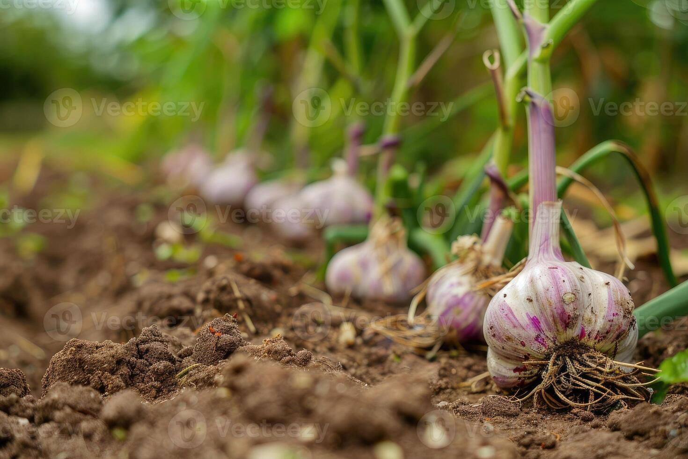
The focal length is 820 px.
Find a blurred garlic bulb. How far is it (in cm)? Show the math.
Position in the image: (466, 282)
Opposite edges: (444, 331), (499, 216)
Apparent span = sqrt((499 - 444)^2 + (331 - 216)^2) = 127 px
Real span: about 5.9 cm
Depth = focal length * real span / apparent span = 820 * 5.9 / 127 = 38.1 cm
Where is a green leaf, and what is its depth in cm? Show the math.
Position in the image: (644, 186)
Opposite edges: (594, 147), (677, 282)
Apparent span = sqrt((677 - 594)^2 + (282 - 147)^2) = 158 px
Real span: about 7.2 cm
Depth = focal length * real span / apparent span = 820 * 7.2 / 158 = 37.4 cm
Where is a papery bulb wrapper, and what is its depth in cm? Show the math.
Position in the image: (555, 309)
Opposite edges: (487, 365), (599, 272)
Apparent span = sqrt((599 - 487)^2 + (365 - 272)^2) = 146 px
Real span: about 5.6 cm
Depth = focal length * real span / apparent span = 820 * 5.6 / 146 = 31.5 cm
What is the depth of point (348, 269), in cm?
44.9
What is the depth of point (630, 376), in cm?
31.8
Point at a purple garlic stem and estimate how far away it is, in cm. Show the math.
Position in the image: (540, 153)
Opposite edges: (532, 230), (538, 94)
Apparent span = sqrt((538 - 532)^2 + (230 - 94)^2) = 136 px
Real span: about 5.7 cm
Depth = focal length * real span / apparent span = 820 * 5.7 / 136 = 34.4 cm
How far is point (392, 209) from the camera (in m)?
0.459
